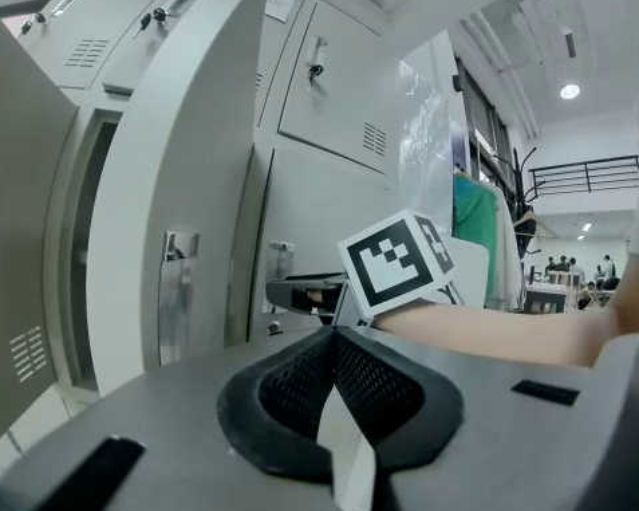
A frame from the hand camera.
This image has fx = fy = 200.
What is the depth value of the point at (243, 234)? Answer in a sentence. The point at (243, 234) has a depth from the camera of 0.29 m.
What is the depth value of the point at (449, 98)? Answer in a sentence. The point at (449, 98) has a depth from the camera of 1.33 m.
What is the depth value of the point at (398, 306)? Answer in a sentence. The point at (398, 306) has a depth from the camera of 0.15 m.
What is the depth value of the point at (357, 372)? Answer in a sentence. The point at (357, 372) has a depth from the camera of 0.09 m.
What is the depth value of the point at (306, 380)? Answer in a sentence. The point at (306, 380) has a depth from the camera of 0.08 m.
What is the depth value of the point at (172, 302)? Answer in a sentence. The point at (172, 302) has a depth from the camera of 0.07 m.
